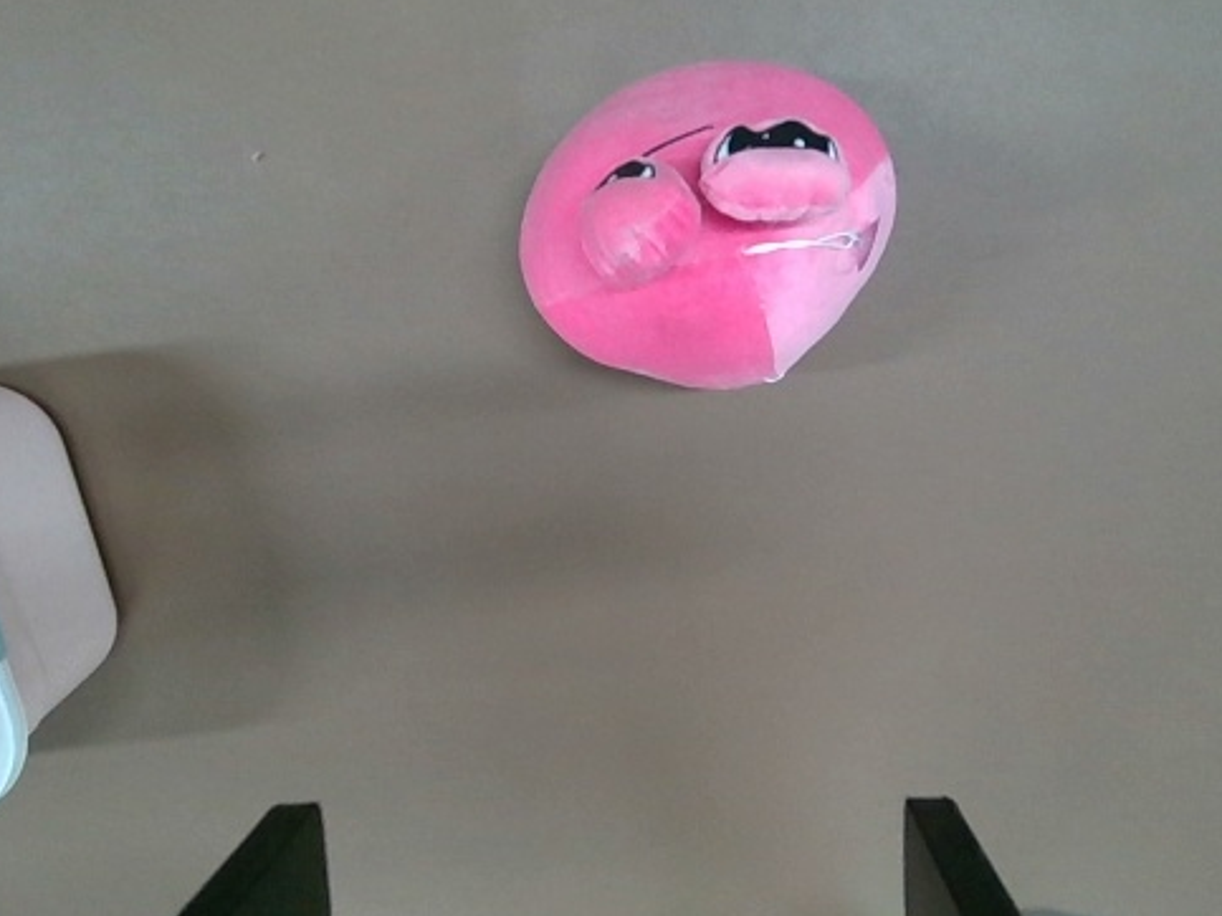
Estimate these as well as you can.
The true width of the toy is 16.3 centimetres.
